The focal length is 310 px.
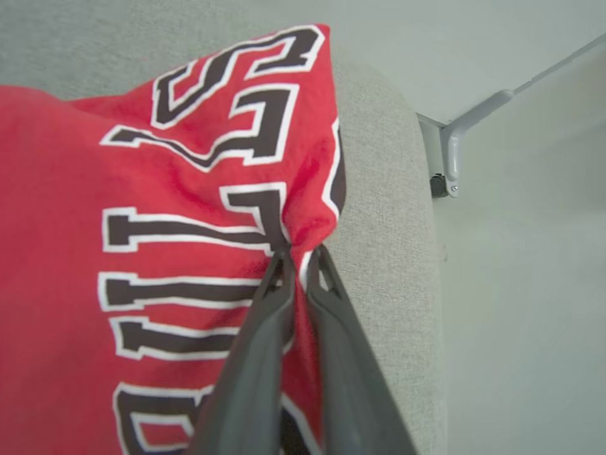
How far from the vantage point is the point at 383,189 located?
0.267 meters

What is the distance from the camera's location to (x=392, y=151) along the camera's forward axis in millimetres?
297

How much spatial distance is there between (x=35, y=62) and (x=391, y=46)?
25.33 inches

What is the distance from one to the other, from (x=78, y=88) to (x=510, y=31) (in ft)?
2.445

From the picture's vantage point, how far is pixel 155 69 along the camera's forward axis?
7.64 inches

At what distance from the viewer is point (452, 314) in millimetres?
776

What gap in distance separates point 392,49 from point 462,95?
9.78 inches

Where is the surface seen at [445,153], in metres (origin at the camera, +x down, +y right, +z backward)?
(-0.211, 0.410, -0.908)

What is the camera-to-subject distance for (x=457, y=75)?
712 millimetres

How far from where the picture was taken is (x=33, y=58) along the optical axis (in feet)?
0.522

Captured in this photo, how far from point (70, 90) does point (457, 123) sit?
3.012ft

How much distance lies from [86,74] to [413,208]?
0.253 meters

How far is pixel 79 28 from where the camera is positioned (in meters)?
0.177

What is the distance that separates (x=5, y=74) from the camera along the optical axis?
0.491 feet

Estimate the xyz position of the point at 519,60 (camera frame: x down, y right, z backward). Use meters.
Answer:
(-0.358, 0.466, -0.666)

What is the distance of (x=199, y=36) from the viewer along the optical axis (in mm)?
219

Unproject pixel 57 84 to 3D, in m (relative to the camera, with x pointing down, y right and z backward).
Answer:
(-0.079, -0.136, -0.162)
